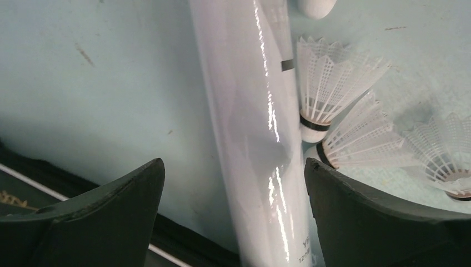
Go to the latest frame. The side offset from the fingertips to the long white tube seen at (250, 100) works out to 0.4 inches to the right.
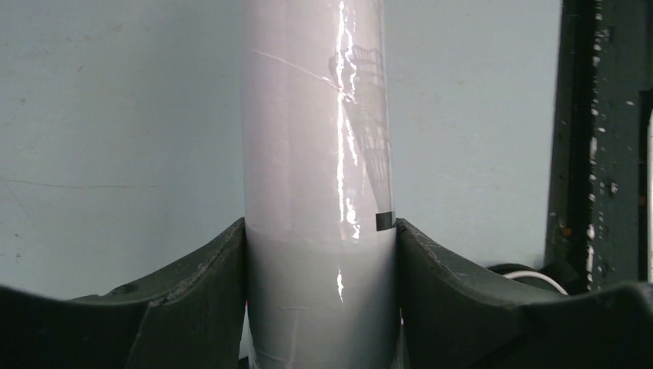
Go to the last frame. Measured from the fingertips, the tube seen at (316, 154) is 1.9 inches away.
